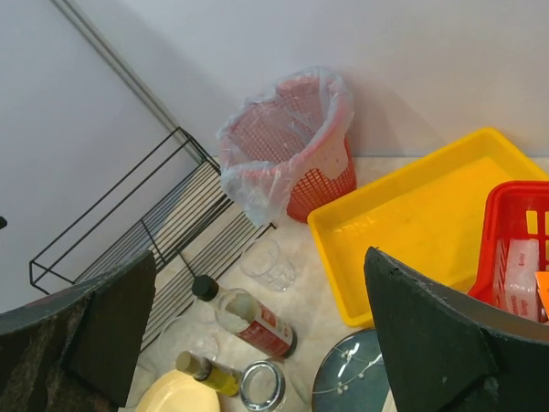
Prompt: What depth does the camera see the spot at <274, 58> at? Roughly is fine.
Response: Around 72 cm

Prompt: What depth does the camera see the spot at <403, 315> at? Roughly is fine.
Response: Around 11 cm

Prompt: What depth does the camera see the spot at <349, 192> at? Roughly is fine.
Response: Around 74 cm

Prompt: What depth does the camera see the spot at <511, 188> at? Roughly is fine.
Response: Around 37 cm

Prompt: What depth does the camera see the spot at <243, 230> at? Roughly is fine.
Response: Around 85 cm

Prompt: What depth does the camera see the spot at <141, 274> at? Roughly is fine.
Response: Around 13 cm

